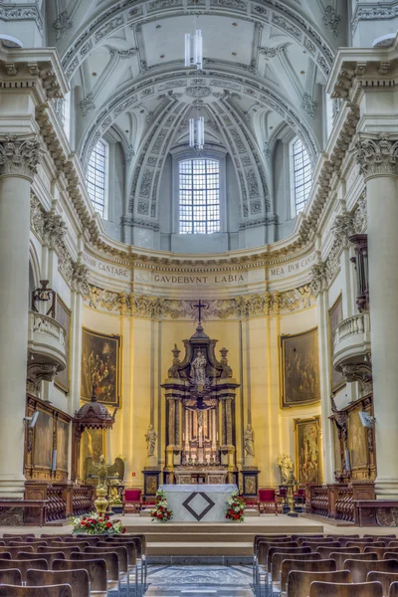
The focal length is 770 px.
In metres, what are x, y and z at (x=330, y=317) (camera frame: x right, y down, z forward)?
(5.06, 0.74, 29.56)

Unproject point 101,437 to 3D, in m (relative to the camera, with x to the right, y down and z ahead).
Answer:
(-4.04, 5.78, 32.06)

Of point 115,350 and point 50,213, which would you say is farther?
point 115,350

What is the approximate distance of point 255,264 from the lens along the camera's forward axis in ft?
117

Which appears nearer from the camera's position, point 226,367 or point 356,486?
point 356,486

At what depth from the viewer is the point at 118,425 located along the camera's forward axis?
33344 mm

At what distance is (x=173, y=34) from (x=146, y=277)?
36.7 feet

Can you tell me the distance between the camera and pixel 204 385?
111 feet

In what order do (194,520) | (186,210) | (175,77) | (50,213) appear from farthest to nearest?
(186,210) → (175,77) → (50,213) → (194,520)

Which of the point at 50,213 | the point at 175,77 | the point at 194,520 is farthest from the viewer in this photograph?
the point at 175,77

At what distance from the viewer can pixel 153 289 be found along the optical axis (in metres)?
36.2

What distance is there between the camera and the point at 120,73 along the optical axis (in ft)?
102

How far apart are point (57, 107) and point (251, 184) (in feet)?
41.8

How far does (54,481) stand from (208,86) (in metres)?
17.9

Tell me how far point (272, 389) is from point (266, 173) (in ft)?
33.6

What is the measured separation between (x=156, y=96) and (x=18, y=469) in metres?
19.5

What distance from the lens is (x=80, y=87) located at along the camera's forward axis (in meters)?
30.7

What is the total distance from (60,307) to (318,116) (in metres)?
12.6

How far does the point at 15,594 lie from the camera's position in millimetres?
5703

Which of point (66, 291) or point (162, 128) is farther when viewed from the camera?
point (162, 128)

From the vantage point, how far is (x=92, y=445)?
103 ft

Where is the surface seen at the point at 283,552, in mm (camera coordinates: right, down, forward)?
(914, 2762, 8367)

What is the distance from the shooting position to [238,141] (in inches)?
1452
